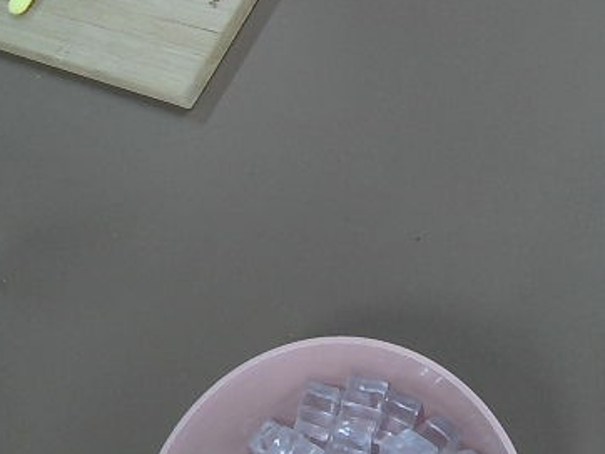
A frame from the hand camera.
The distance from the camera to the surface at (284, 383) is 42.0 cm.
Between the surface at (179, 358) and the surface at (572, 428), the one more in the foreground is the surface at (572, 428).
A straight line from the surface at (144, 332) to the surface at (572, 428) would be 29.9 cm long.
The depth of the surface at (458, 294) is 48.1 cm.
